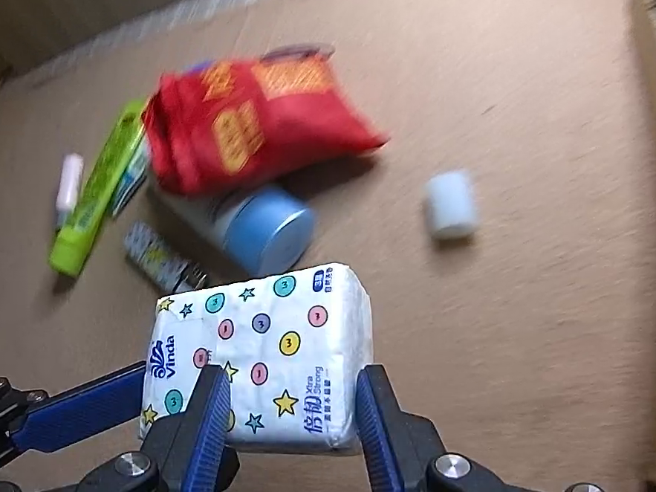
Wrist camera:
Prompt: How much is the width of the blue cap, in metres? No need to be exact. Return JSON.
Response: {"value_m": 0.04}

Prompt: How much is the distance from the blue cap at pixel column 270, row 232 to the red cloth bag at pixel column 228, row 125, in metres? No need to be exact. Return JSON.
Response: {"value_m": 0.06}

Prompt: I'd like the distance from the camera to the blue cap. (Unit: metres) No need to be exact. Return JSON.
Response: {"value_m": 0.22}

